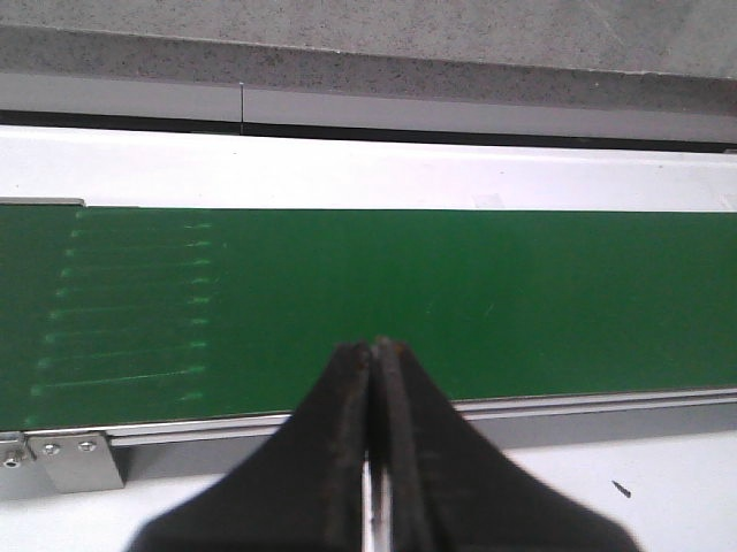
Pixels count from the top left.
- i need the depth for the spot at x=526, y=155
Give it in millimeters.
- About 583 millimeters.
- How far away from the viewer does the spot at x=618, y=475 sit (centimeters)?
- About 36.4 centimeters.
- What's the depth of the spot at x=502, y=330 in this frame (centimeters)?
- About 34.1 centimeters.
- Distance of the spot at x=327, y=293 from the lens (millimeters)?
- About 341 millimeters.
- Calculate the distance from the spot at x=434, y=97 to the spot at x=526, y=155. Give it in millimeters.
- About 125 millimeters.
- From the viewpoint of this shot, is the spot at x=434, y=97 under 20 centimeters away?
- No.
